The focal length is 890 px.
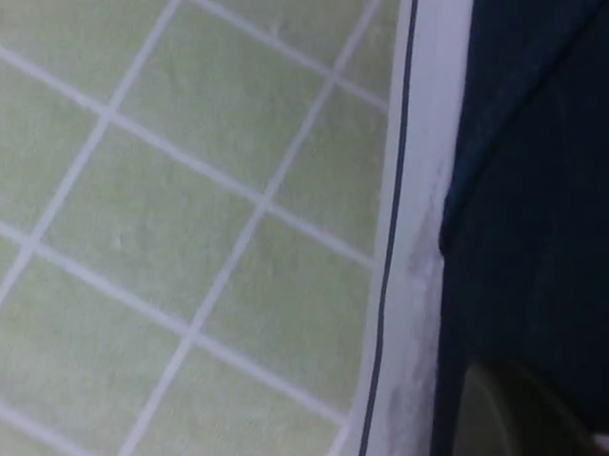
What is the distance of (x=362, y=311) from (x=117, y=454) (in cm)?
7.6

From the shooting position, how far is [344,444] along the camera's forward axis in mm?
242

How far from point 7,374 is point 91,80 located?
8.2 centimetres

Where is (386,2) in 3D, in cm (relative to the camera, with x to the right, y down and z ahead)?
(2.3, -6.4, 25.4)

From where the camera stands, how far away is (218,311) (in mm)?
238

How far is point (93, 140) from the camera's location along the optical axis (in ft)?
0.770

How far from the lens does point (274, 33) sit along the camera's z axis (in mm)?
247

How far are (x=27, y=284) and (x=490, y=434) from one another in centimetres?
15.4

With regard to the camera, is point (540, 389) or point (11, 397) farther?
point (11, 397)

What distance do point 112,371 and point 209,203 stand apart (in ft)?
0.170

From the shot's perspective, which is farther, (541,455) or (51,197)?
(51,197)

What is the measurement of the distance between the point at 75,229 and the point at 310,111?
0.072 metres

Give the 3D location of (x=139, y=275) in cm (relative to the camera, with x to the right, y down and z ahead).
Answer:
(-4.4, 1.3, 23.4)

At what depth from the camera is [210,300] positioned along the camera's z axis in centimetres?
23.7

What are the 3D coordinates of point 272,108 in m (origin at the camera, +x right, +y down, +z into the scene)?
(-0.009, -0.033, 0.245)

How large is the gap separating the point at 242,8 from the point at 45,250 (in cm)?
8.6

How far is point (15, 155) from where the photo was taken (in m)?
0.230

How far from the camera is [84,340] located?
9.03 inches

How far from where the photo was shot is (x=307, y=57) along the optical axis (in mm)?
249

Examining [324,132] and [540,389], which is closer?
[540,389]

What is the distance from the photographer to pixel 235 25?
0.805ft
